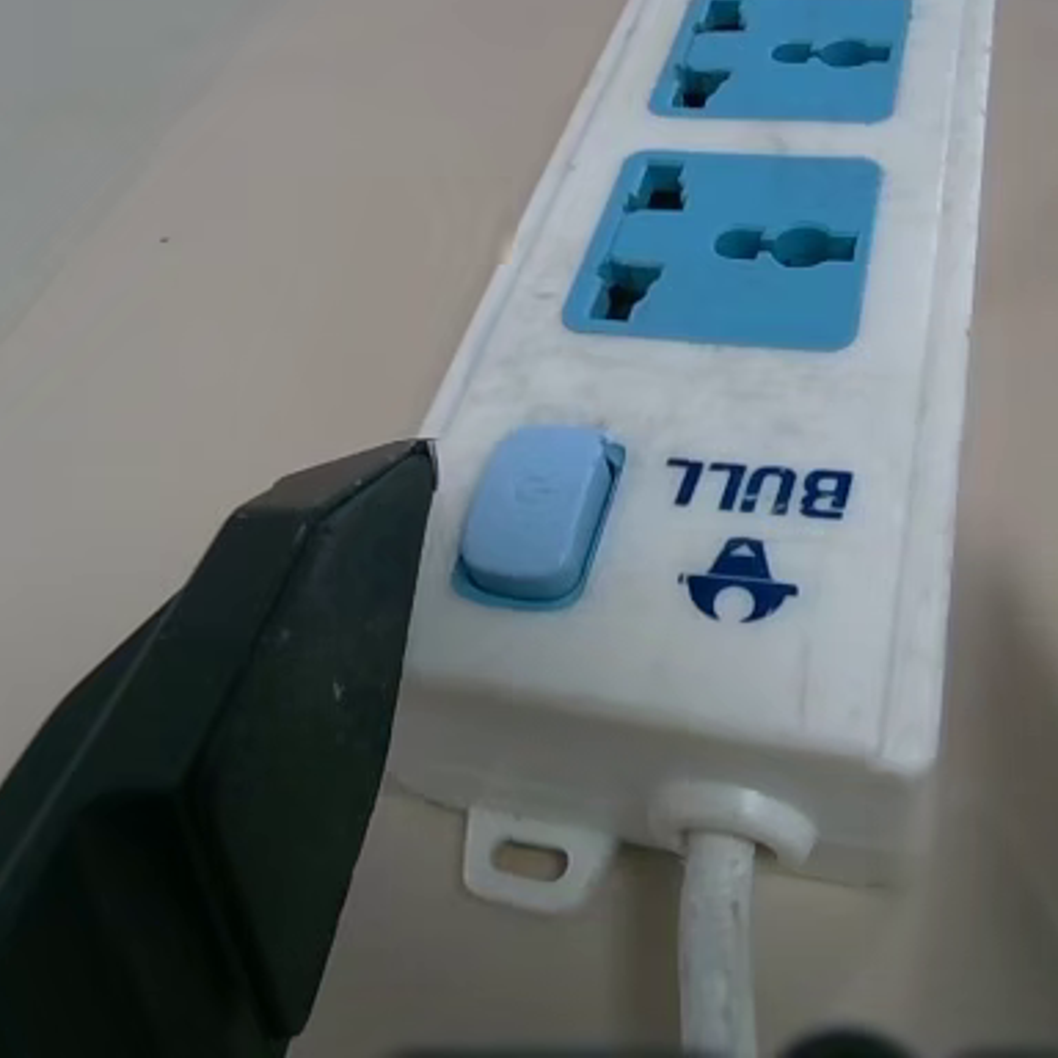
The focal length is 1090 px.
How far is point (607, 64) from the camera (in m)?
0.152
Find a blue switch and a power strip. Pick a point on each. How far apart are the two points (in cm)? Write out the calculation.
Blue switch: pixel (538, 508), depth ≈ 9.8 cm
Power strip: pixel (698, 417), depth ≈ 10.7 cm
Gap in the image plane ≈ 1.7 cm
Depth gap = 10.7 − 9.8 = 0.9 cm
Distance = √(gap in the image plane² + depth gap²) = √(1.7² + 0.9²) = 1.9 cm
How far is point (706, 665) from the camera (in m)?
0.089
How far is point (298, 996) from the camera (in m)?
0.071
